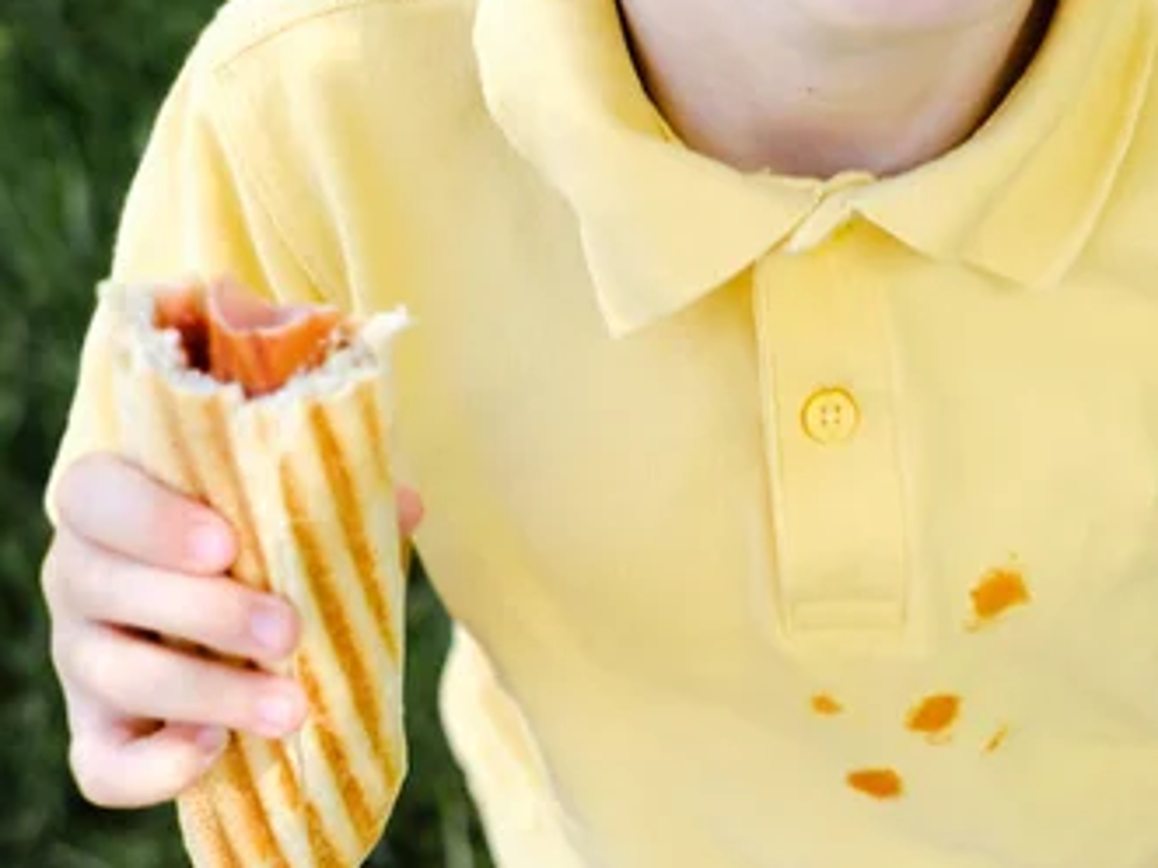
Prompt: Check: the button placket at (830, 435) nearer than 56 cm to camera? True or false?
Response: False

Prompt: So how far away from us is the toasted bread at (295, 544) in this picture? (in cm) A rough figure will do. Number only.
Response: 94

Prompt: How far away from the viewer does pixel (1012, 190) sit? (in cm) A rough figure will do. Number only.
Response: 101

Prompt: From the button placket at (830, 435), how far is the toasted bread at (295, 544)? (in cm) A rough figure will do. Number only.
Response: 14

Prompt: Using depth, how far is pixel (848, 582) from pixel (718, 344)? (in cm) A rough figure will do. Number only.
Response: 7

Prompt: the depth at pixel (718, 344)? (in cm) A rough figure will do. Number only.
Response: 102

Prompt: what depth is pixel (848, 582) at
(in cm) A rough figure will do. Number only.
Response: 103

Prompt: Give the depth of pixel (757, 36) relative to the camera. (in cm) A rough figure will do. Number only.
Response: 99

